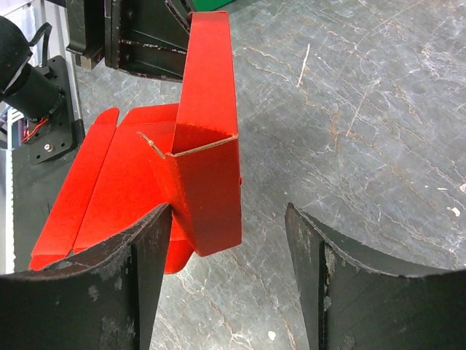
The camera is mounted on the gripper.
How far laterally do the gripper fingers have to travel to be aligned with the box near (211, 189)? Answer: 0.6 centimetres left
